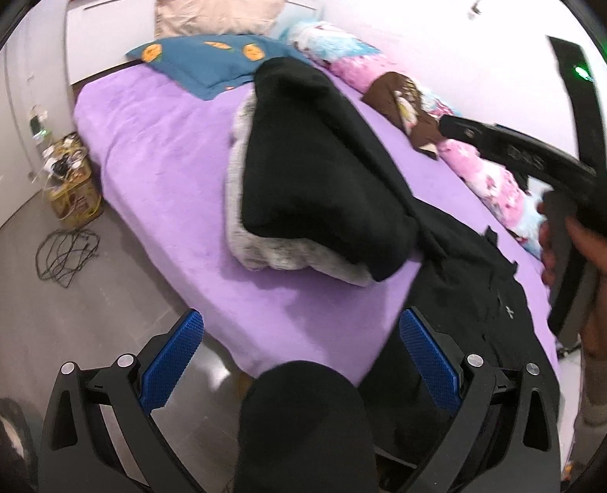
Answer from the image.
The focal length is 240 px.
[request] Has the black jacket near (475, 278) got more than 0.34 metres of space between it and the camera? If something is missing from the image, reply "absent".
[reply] Yes
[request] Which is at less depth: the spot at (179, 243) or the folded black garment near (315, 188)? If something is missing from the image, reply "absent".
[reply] The folded black garment near (315, 188)
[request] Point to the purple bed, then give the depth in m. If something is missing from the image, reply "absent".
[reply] (159, 157), 0.42 metres
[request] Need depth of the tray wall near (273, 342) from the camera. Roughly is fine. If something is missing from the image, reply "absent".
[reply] absent
